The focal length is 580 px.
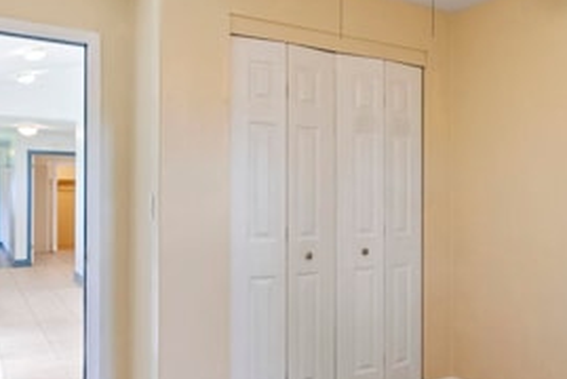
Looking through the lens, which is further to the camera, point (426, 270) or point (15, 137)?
point (15, 137)

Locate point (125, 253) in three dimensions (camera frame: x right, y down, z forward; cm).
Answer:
(-81, 36, 353)

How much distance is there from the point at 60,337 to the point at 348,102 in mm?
3770

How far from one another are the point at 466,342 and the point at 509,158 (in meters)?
1.22

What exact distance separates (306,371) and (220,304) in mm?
652

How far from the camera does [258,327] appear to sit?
3.17 m

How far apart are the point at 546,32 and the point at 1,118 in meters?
8.29

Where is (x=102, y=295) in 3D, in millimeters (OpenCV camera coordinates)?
(-918, 581, 3506)

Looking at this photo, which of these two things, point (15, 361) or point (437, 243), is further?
point (15, 361)

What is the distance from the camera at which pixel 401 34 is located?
355 cm

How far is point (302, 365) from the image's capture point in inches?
129

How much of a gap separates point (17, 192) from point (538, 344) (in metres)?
10.9

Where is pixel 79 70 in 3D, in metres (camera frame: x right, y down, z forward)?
(-1.95, -1.20, 6.71)

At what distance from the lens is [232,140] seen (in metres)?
3.14

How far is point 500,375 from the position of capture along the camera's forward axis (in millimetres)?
3249

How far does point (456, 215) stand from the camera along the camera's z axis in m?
3.65

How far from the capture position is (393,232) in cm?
354

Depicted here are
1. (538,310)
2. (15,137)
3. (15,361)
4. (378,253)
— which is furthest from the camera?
(15,137)

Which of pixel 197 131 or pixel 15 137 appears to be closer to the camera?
pixel 197 131

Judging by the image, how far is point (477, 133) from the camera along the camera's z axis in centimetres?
347

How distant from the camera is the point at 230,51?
3135 mm

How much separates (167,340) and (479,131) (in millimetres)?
2089

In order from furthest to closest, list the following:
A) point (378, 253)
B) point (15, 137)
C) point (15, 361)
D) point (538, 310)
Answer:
point (15, 137) → point (15, 361) → point (378, 253) → point (538, 310)
